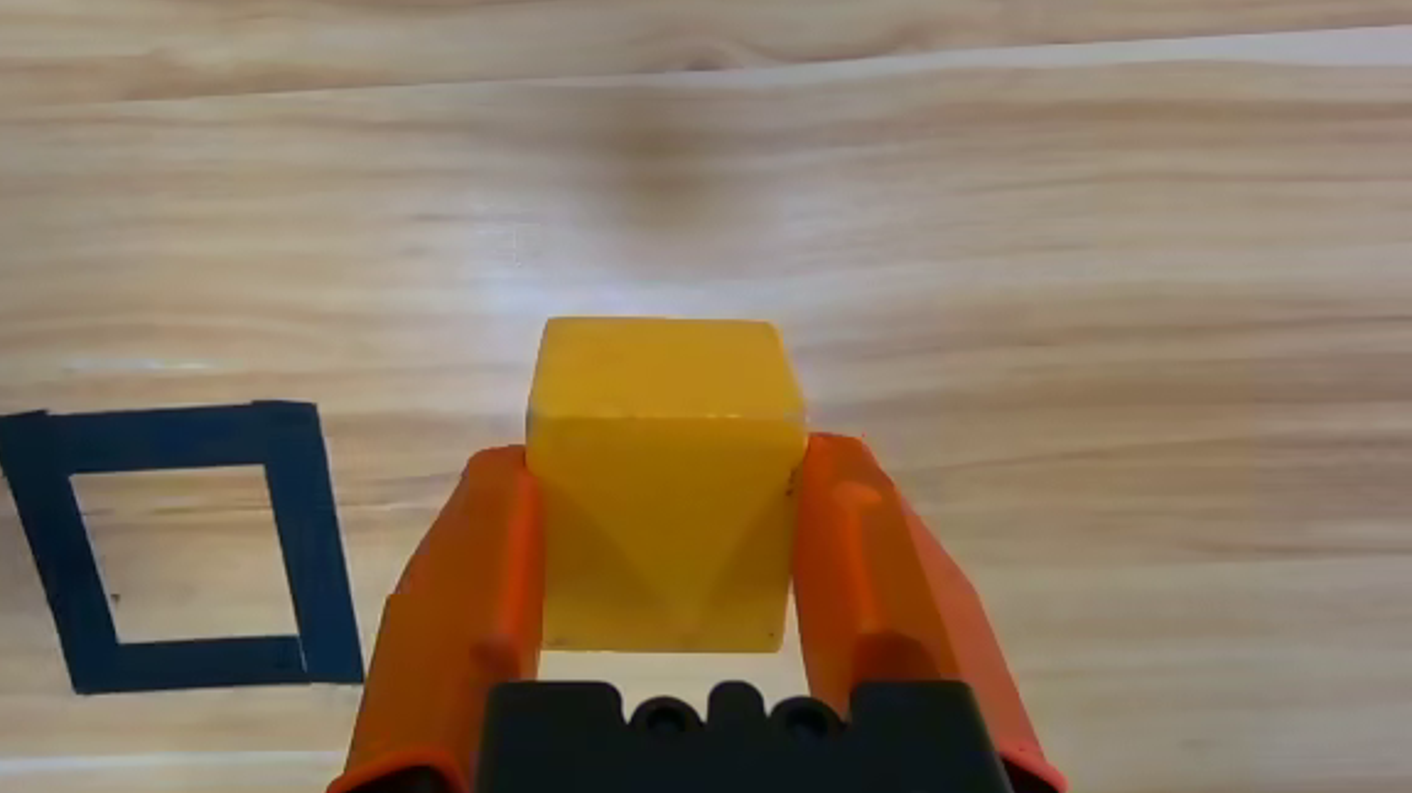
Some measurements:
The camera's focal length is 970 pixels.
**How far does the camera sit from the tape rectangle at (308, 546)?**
30.4cm

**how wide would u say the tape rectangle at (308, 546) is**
10.2cm

